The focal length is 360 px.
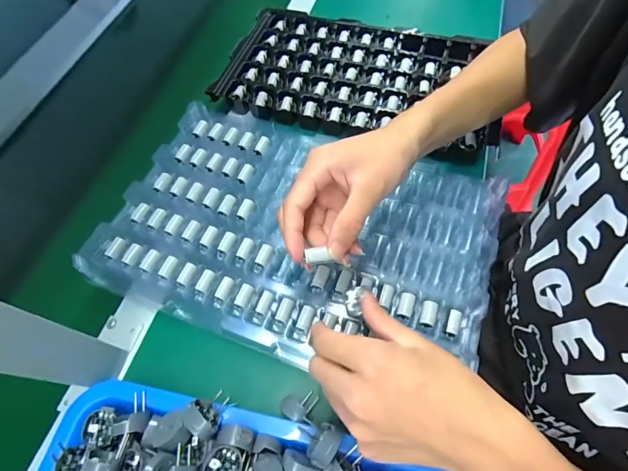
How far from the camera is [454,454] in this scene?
21.4cm

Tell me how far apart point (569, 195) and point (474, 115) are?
139 millimetres

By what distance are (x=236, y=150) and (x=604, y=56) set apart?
1.093 ft

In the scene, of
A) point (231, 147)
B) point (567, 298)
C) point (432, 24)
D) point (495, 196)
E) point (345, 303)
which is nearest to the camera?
point (567, 298)

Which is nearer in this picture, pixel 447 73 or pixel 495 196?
pixel 495 196

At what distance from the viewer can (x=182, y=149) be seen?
0.413m

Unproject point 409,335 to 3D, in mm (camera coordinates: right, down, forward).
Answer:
(67, 70, 256)

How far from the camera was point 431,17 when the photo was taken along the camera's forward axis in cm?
64.9

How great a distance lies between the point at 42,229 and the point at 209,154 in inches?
10.80

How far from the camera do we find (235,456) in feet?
0.870

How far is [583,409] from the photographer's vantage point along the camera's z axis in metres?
0.225

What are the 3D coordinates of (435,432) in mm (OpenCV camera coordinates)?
(72, 116, 215)

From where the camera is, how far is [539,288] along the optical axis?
0.260m

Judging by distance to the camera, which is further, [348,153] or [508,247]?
[508,247]

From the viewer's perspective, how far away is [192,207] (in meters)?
0.375

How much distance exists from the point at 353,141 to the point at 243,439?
0.236 m

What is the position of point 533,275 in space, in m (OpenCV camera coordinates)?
(0.160, 0.029, 0.266)

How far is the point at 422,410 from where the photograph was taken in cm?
21.5

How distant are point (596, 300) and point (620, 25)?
184mm

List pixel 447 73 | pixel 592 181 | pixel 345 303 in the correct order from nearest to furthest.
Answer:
pixel 592 181 → pixel 345 303 → pixel 447 73

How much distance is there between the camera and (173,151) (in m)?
0.413

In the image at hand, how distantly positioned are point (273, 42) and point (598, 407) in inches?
21.52

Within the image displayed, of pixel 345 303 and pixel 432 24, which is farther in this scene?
pixel 432 24
